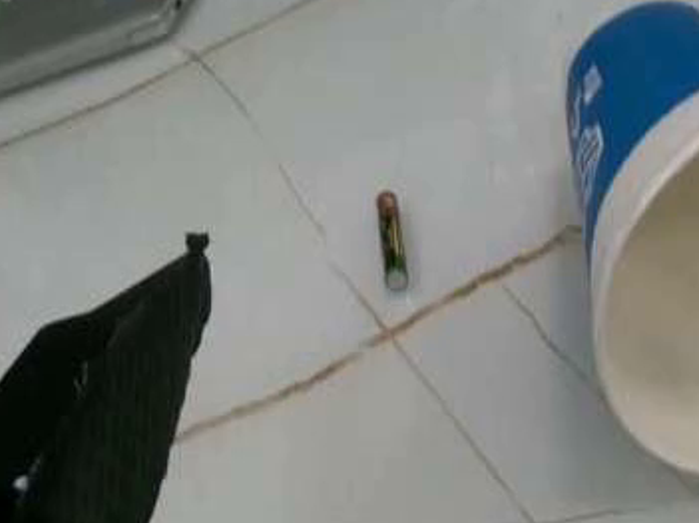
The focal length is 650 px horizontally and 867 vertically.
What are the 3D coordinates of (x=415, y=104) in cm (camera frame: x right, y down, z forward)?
(3.7, -6.4, 34.4)

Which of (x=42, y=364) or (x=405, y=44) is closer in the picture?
(x=42, y=364)

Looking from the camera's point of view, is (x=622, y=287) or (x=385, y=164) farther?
(x=385, y=164)

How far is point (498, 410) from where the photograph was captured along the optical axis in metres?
0.221

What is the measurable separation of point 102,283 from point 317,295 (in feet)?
0.487

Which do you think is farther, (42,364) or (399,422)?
(399,422)

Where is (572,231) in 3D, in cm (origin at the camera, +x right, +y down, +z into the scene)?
(9.0, -0.9, 25.0)

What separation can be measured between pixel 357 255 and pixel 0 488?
0.230 meters

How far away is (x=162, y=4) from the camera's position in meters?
0.536

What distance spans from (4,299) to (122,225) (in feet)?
0.266

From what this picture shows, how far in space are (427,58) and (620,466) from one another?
22.2 centimetres

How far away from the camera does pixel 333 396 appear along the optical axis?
258 millimetres

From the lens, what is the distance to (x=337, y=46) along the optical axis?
16.30 inches

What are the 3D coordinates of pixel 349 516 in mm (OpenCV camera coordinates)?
(1, 67, 226)

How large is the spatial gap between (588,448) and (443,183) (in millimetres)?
127

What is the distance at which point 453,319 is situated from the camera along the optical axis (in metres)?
0.253

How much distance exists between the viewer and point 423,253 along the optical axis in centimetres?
28.0

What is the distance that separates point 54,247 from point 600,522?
1.169 feet

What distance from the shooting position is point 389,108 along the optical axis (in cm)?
35.2

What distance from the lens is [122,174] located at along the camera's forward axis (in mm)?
441

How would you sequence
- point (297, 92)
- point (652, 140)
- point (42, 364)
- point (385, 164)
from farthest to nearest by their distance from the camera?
point (297, 92)
point (385, 164)
point (652, 140)
point (42, 364)

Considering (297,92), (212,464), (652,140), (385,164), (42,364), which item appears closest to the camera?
(42,364)

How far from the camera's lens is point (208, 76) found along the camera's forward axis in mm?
468
